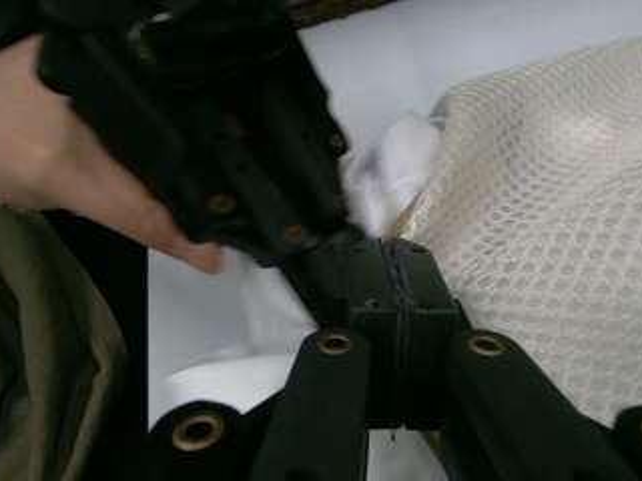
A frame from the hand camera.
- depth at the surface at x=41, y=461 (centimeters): 28.9
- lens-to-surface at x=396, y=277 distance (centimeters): 9.1
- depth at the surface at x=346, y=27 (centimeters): 34.1
